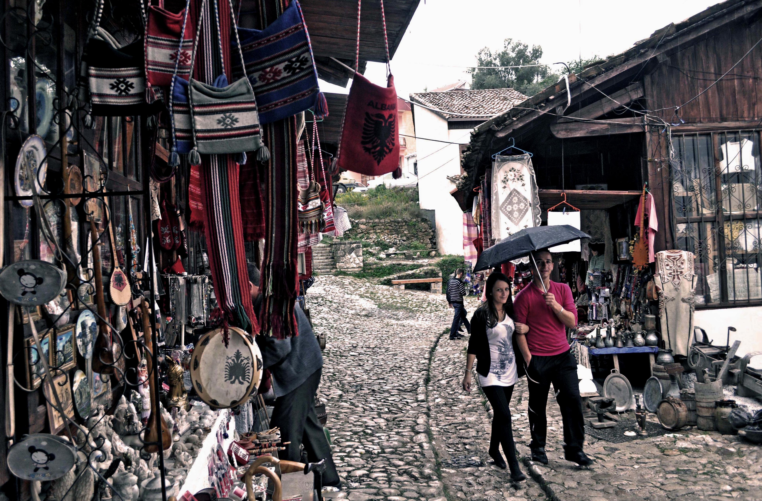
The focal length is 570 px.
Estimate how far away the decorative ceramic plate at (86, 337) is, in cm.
274.0
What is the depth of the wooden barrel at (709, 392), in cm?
630.1
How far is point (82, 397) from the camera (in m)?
2.762
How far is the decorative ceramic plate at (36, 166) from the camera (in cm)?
234.2
